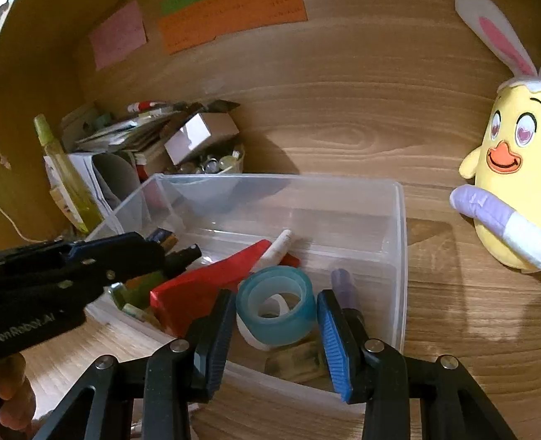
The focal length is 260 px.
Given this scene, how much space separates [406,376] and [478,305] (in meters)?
0.168

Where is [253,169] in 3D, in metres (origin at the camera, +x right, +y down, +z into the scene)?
(-0.025, -0.074, 0.374)

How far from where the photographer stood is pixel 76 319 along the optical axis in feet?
0.250

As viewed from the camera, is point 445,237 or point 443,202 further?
point 443,202

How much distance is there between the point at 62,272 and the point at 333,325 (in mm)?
120

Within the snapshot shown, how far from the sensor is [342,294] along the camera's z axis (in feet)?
0.562

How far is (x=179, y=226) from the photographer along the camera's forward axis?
0.304m

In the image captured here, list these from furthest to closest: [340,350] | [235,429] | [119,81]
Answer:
1. [119,81]
2. [235,429]
3. [340,350]

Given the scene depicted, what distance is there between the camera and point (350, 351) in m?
0.070

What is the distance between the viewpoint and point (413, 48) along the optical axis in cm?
19.8

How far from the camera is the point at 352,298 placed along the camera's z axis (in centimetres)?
16.8

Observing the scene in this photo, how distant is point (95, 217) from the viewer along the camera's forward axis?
1.105 feet

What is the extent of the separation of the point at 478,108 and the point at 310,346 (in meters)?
0.305

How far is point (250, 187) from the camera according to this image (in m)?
0.232

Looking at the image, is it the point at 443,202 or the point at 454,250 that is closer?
the point at 454,250

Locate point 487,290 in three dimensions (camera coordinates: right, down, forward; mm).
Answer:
(192, 59, 160)

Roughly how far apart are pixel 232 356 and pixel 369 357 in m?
0.134

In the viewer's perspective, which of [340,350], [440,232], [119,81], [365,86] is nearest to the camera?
[340,350]

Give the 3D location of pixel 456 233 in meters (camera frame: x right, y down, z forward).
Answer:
(0.197, 0.011, 0.221)

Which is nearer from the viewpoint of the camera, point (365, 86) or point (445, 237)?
point (445, 237)

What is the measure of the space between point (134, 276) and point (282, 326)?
0.087 metres

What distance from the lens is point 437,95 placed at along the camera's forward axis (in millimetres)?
219

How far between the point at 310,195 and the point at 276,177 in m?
0.032
